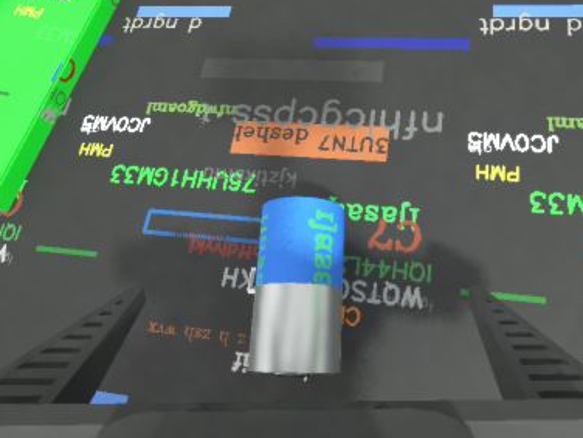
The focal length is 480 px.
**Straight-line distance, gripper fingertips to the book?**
233 mm from the fingertips.

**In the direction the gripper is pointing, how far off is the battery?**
About 17 mm, forward only.

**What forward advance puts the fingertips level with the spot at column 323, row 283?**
Estimated 21 mm.

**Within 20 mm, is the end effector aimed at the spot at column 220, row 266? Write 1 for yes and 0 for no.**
0

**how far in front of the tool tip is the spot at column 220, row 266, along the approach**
The spot at column 220, row 266: 57 mm.

